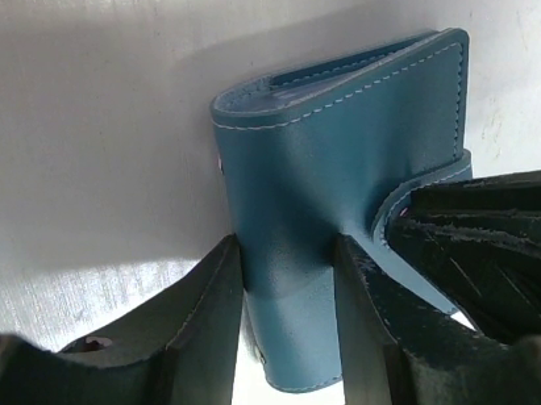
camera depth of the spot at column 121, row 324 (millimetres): 85
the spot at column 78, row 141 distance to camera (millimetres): 119
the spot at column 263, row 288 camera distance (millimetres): 149
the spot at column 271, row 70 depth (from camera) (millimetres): 131
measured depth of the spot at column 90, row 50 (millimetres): 110
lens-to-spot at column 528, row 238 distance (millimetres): 109
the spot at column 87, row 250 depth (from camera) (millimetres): 132
